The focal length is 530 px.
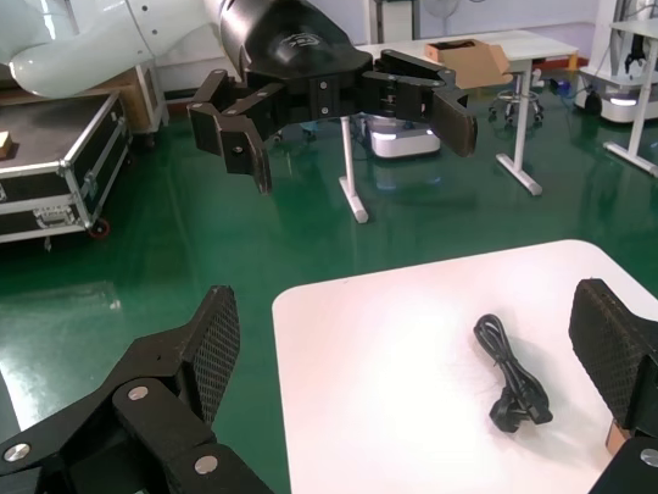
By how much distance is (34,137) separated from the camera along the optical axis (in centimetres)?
261.7

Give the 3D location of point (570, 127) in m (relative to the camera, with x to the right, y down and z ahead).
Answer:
(1.640, -0.809, 3.507)

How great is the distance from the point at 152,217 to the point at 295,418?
2398mm

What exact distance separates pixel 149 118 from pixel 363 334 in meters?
3.214

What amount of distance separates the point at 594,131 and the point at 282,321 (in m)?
3.284

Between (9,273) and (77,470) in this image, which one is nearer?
(77,470)

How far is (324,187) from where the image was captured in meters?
3.025

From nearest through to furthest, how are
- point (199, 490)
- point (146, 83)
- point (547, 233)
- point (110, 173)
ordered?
point (199, 490), point (547, 233), point (110, 173), point (146, 83)

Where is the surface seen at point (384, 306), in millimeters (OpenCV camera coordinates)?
(90, 96, 846)

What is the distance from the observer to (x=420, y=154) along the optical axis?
331.4 centimetres

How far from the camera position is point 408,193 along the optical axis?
2.874 metres

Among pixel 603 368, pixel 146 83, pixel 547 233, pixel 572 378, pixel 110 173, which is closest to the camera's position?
pixel 603 368

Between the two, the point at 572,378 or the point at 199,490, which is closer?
the point at 199,490

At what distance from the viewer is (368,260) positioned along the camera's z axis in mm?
2334

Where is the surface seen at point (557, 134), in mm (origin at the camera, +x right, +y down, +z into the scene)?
(1505, -737, 3412)

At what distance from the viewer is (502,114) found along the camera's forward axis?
378.6 cm

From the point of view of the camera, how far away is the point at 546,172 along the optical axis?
294.2 cm

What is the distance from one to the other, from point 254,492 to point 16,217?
2657mm

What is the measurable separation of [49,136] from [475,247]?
2058 millimetres

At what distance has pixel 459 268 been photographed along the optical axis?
3.004 ft

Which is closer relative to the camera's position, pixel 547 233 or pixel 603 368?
pixel 603 368

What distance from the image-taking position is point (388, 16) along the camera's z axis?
333.6 cm

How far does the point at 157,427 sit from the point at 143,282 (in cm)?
237.5
